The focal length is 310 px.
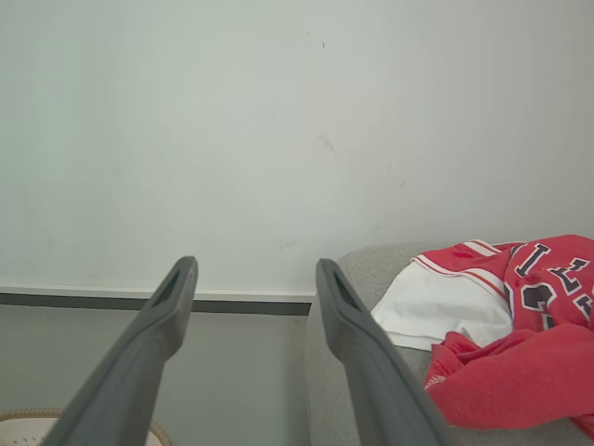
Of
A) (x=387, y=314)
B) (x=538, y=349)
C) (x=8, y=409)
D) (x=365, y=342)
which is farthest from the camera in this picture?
(x=8, y=409)

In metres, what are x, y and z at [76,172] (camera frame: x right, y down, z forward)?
(-0.460, -0.108, 0.586)

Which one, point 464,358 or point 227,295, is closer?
point 464,358

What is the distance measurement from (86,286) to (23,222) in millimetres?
208

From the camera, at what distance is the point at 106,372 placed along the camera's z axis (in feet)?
0.192

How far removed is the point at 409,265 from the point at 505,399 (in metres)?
0.196

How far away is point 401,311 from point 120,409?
283 mm

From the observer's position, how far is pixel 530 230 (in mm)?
700

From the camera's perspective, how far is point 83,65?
1.680 feet

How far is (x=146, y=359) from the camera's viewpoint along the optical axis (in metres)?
0.067

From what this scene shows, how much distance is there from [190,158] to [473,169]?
0.556 m

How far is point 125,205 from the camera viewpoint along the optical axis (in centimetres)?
62.3

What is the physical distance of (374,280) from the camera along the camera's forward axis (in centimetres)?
36.5

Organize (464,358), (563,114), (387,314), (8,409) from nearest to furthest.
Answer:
(464,358)
(387,314)
(8,409)
(563,114)

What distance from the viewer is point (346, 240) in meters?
0.690

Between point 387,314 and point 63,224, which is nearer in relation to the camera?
point 387,314

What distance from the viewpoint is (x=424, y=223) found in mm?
683

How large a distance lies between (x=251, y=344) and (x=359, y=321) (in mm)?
658

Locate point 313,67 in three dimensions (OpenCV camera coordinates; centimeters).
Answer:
(2.6, -26.6, 54.5)

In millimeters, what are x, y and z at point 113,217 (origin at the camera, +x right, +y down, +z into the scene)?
(-408, -15, 632)

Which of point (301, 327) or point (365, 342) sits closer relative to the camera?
point (365, 342)

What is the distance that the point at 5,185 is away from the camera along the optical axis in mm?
584

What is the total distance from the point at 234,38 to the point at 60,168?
0.437 meters
